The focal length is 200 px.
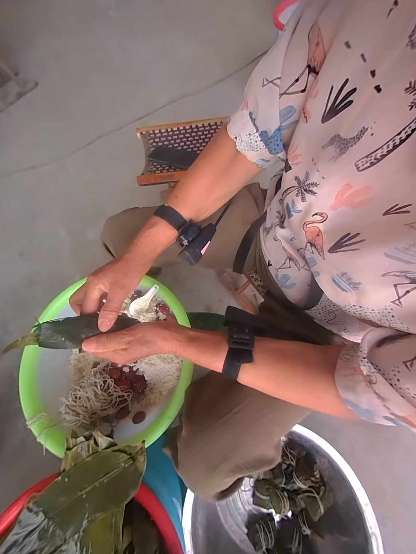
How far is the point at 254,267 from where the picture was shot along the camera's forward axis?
450 mm

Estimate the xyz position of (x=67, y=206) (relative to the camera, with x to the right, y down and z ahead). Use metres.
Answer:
(-0.775, -0.388, 1.082)

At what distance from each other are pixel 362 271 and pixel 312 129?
15.5 cm

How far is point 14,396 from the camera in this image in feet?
2.599

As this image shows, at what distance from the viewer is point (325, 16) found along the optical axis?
0.157m

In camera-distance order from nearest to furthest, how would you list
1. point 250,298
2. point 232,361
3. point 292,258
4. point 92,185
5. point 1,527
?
point 232,361, point 292,258, point 1,527, point 250,298, point 92,185

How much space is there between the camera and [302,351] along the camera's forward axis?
26.4 cm

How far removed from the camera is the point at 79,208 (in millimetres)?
1108

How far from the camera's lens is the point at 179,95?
4.274 feet

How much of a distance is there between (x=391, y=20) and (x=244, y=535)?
1.068 m

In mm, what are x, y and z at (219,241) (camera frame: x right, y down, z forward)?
(25, -74, 411)

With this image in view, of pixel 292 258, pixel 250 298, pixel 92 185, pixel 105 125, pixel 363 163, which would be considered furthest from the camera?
pixel 105 125

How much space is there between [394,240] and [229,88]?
1.826m

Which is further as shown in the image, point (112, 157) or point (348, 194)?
point (112, 157)

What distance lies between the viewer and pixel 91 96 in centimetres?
148.7

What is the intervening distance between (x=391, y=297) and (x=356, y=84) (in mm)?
189

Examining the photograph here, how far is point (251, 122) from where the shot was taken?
25.3 centimetres

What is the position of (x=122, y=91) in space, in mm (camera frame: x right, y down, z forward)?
(-704, -1536, 1618)

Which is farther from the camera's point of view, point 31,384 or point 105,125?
point 105,125

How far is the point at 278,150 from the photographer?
0.827 ft

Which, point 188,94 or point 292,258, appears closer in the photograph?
point 292,258

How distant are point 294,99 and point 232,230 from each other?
8.69 inches

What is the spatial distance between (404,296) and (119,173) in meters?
1.319
